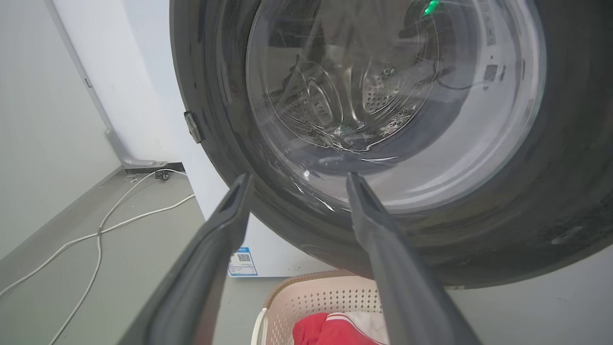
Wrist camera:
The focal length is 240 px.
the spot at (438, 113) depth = 15 inches
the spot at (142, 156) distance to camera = 43 inches
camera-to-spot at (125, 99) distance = 37 inches
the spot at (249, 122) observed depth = 14 inches
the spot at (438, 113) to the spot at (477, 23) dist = 5 inches
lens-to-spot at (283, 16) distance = 12 inches
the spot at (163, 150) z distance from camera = 42 inches
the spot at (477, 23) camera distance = 12 inches
